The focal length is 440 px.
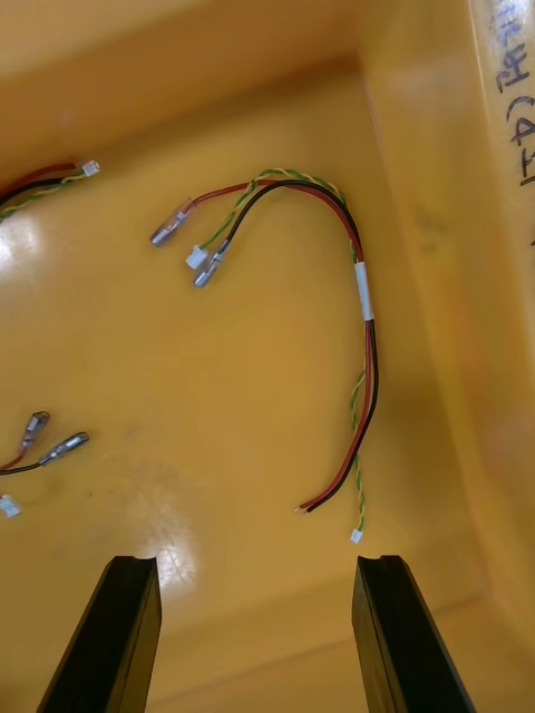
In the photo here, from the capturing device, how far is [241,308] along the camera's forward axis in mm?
184

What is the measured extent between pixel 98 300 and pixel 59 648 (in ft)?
0.608

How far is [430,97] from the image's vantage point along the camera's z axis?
0.136 metres

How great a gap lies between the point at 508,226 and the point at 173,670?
0.856 ft

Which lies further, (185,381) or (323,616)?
(323,616)

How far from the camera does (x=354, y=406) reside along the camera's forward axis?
199 millimetres

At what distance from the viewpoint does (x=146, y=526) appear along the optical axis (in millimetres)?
209

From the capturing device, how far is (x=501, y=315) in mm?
144

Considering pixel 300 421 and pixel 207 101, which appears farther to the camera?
pixel 300 421

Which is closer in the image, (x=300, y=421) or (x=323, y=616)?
(x=300, y=421)

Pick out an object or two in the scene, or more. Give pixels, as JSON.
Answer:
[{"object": "seemingly red-black-green cable", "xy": [363, 295]}]

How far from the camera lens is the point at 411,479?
0.693 feet

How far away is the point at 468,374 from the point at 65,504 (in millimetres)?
187

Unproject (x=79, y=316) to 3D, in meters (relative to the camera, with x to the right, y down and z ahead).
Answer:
(-0.073, -0.016, 0.180)

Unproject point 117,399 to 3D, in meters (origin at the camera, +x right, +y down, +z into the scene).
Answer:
(-0.061, 0.019, 0.191)

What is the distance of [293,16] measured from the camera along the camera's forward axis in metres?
0.124

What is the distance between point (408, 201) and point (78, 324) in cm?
14.1

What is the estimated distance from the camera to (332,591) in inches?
8.90
